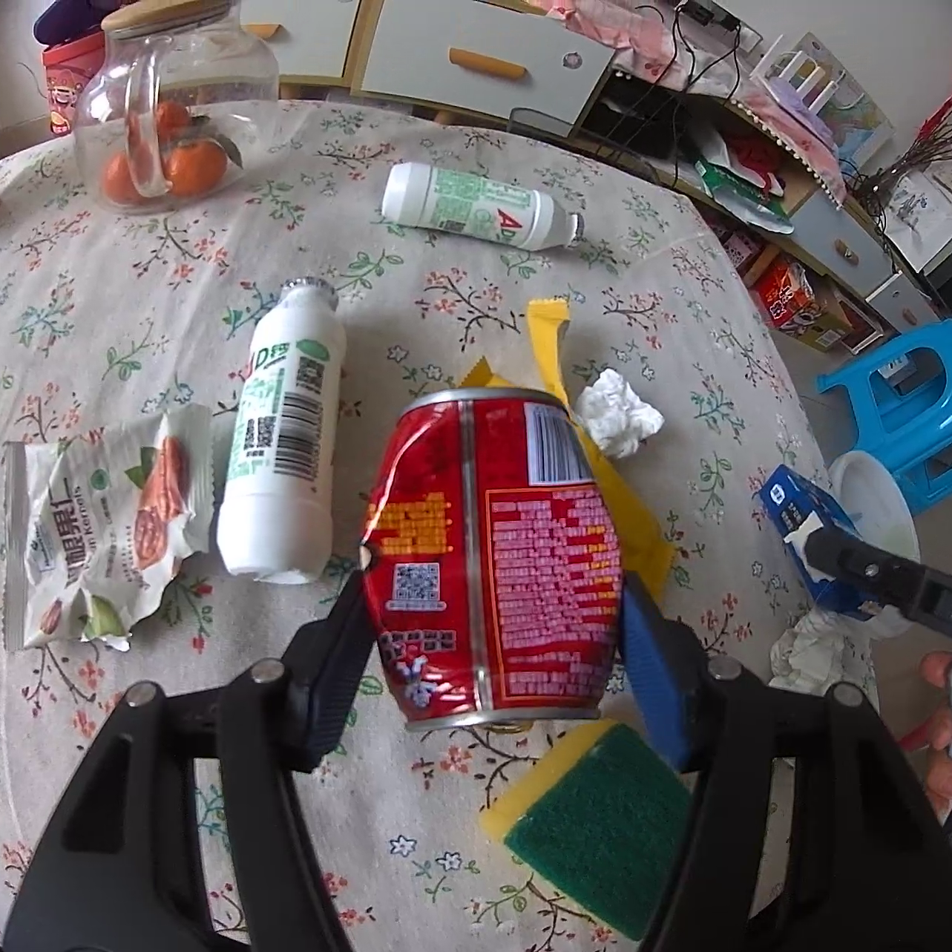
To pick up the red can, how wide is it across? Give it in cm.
6.1cm.

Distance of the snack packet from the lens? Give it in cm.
11.5cm.

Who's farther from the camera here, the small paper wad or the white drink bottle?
The small paper wad.

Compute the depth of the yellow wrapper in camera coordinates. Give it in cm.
18.9cm.

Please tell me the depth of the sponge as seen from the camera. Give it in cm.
11.6cm.

